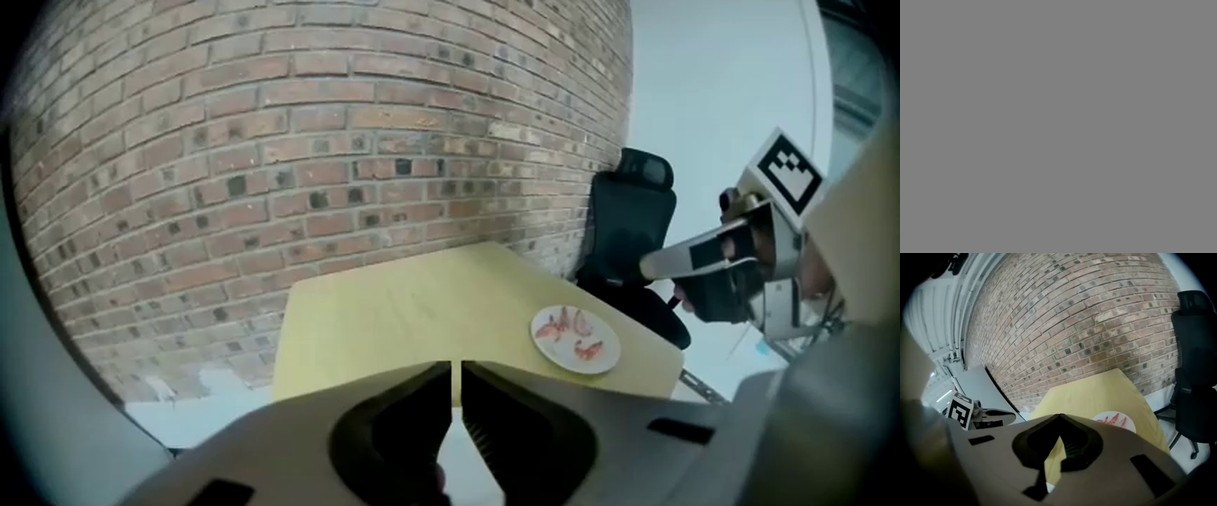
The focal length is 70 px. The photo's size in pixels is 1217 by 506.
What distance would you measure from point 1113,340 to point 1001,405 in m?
1.698

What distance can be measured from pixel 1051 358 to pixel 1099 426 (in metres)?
0.575

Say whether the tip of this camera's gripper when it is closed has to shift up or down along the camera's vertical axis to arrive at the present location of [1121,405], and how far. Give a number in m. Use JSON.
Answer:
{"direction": "down", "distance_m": 0.055}

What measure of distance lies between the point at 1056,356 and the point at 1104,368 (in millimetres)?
373

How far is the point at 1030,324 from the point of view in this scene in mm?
501

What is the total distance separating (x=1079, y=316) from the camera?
0.391 meters

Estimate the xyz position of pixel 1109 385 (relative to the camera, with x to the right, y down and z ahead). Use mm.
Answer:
(274, 44, 361)

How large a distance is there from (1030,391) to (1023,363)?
1.222ft

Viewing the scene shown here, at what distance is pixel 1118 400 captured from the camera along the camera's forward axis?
0.817ft

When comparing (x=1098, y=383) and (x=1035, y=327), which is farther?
(x=1035, y=327)

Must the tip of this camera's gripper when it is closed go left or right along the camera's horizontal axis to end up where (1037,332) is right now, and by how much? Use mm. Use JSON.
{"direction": "left", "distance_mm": 157}

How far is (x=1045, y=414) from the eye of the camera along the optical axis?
40.6 centimetres

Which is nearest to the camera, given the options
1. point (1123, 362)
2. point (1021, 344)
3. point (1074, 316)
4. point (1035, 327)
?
point (1074, 316)

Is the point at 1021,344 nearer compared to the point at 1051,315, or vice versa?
the point at 1051,315

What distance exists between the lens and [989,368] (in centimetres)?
100.8

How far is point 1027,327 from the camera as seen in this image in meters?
0.521

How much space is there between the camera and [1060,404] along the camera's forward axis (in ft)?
1.441

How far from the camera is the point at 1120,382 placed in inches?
12.88

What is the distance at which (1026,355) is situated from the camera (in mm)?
651

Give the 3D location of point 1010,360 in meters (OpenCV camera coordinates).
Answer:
(-0.547, -0.190, 0.747)

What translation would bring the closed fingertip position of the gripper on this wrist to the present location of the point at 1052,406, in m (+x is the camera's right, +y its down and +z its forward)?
(-0.032, 0.134, 0.338)

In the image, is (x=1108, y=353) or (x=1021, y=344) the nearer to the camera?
(x=1108, y=353)

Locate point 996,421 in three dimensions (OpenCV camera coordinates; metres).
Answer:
(-0.173, 0.123, 0.153)

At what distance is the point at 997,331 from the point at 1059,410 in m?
1.012

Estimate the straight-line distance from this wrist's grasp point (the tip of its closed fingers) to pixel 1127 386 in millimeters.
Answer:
374

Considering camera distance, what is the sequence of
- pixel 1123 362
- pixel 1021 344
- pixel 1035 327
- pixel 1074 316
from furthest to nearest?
pixel 1021 344
pixel 1035 327
pixel 1123 362
pixel 1074 316

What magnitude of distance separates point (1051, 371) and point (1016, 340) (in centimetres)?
44.9
